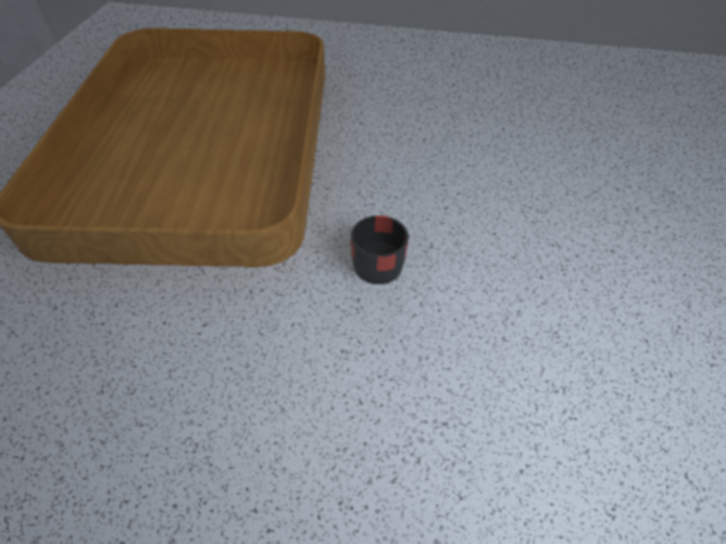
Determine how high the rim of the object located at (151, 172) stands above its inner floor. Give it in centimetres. 3.5
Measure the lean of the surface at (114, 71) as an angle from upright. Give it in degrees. 0
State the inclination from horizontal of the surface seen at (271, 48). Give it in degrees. 90
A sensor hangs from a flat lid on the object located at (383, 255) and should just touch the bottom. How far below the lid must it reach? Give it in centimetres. 2.7
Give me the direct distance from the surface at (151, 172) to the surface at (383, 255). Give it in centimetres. 25.8
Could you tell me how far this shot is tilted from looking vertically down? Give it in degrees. 40
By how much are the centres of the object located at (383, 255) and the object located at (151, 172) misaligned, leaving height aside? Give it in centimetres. 25.0
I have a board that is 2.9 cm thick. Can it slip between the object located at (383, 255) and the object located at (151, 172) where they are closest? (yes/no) Yes.
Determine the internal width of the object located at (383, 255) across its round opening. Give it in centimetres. 4.0
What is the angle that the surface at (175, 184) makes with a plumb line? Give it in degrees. 90
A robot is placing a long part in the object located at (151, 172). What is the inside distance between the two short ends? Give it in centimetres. 33.5
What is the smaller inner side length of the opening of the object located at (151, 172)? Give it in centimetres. 23.6
